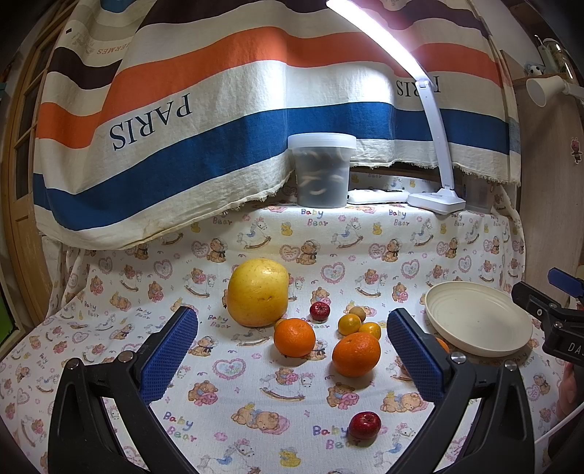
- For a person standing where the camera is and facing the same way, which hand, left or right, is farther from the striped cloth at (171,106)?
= right
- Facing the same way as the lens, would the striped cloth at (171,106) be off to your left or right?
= left
